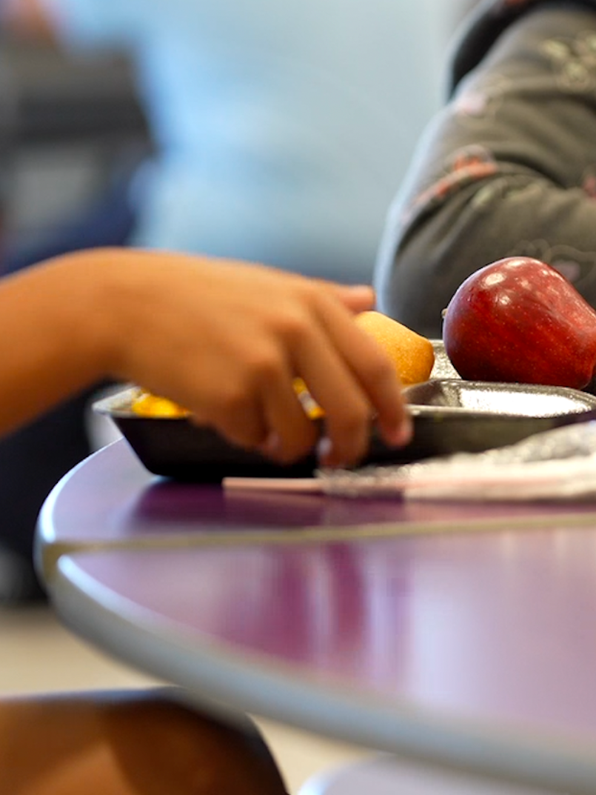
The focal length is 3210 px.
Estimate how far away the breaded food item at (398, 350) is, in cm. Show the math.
Edge pixels: (371, 311), (425, 382)
Real size ≈ 3.6 cm
Size in the image = √((425 - 371)² + (382 - 311)²) = 89 px
Depth = focal length · real size / size in the image = 3210 · 3.6 / 89 = 129.8 cm
